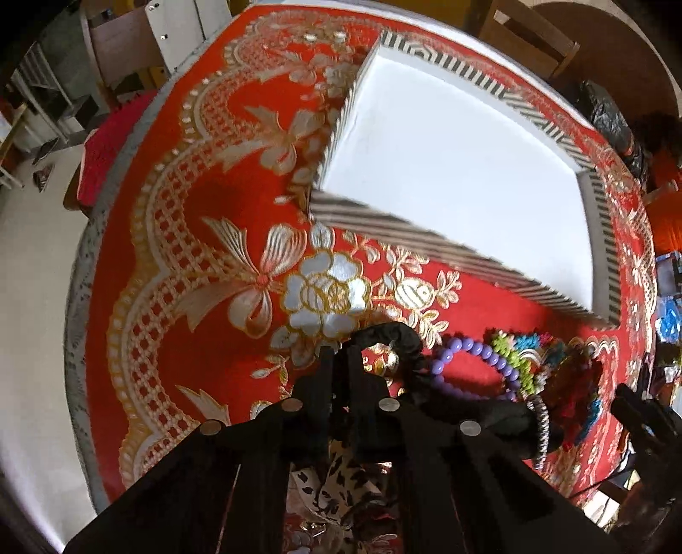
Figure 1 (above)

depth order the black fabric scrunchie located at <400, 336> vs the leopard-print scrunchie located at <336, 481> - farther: The black fabric scrunchie.
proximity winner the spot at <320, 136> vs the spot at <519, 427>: The spot at <519, 427>.
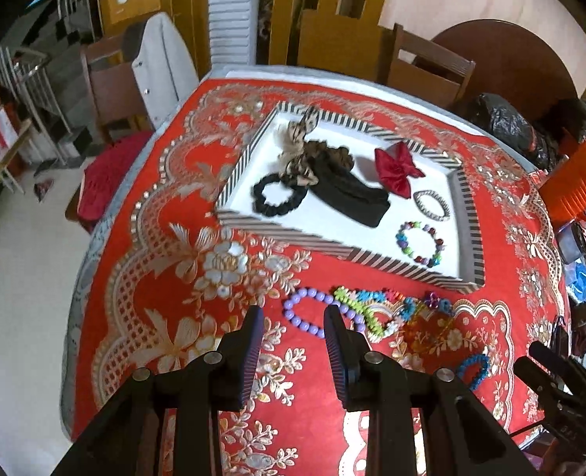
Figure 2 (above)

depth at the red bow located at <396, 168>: 31.8 cm.
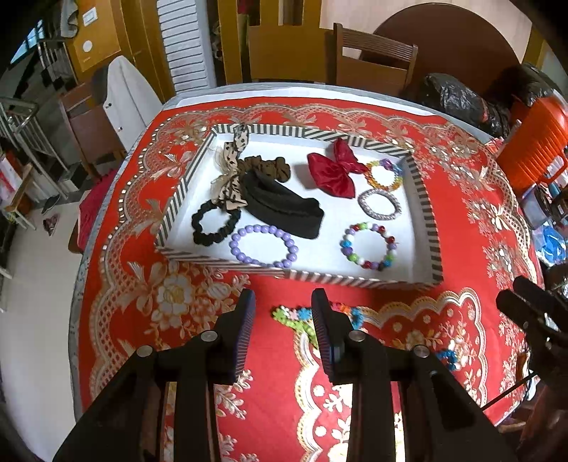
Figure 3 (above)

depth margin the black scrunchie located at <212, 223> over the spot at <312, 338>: 6.1 cm.
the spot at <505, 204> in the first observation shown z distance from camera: 18.6 cm.
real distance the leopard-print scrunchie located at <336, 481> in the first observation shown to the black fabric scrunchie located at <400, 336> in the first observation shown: 8.5 cm.
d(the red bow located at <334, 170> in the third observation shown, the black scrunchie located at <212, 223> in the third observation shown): 17.6 cm.
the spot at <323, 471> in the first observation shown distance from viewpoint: 10.1 cm.
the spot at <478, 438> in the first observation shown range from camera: 6.0 cm.
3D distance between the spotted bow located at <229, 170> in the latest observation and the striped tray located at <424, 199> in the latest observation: 27.9 cm.
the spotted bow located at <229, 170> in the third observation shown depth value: 28.7 cm.
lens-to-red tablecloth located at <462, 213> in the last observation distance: 29.4 cm.
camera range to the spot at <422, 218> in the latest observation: 25.9 cm.
